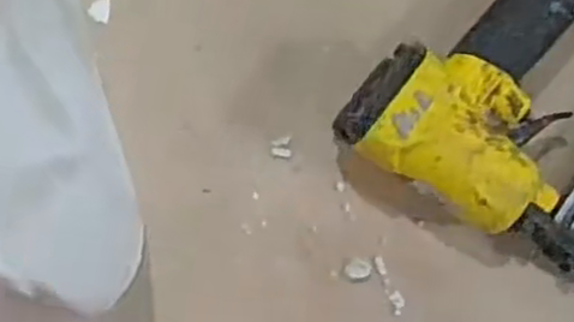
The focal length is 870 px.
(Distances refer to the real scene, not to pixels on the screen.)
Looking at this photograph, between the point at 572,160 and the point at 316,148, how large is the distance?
144 mm

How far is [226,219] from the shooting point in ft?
1.624

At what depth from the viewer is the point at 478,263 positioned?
0.492 metres

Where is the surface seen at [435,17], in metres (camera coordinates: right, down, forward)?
(0.084, -0.081, 0.490)

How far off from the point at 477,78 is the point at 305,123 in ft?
0.332

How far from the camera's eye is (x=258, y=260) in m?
0.494

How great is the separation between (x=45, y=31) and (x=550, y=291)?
30.9 centimetres

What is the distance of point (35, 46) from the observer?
376 millimetres

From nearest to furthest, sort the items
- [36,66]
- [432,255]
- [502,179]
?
[36,66] → [502,179] → [432,255]

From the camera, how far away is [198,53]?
1.651ft

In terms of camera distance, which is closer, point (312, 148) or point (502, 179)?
point (502, 179)

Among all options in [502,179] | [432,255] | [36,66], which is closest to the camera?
[36,66]

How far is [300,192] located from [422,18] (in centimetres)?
12.0

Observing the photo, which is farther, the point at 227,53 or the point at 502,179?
the point at 227,53

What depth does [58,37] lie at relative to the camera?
0.418 m

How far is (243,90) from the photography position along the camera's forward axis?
0.502 metres

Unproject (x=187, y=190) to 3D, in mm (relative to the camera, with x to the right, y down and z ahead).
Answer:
(-56, 17, 493)

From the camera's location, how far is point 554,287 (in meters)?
0.497

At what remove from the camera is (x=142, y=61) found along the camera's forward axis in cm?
50.5

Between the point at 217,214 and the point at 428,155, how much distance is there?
0.411 ft

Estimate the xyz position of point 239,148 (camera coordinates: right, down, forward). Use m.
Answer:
(-0.027, -0.007, 0.498)

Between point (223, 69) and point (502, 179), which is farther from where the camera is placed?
point (223, 69)

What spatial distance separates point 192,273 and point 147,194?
0.169 ft
